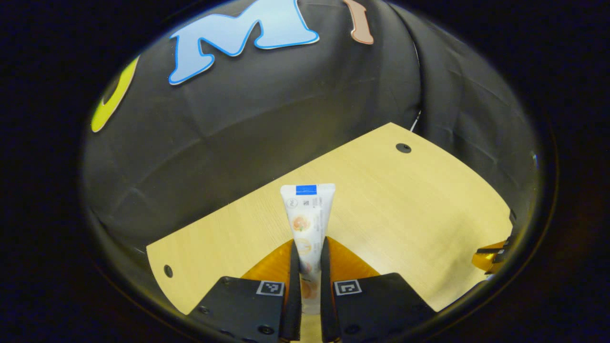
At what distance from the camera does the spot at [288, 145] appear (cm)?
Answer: 42.0 centimetres
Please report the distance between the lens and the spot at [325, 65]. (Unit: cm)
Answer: 30.3 centimetres
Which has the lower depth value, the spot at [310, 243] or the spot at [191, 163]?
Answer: the spot at [310, 243]
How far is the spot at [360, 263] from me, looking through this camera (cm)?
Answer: 8.6 centimetres
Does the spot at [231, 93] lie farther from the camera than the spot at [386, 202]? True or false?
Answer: false
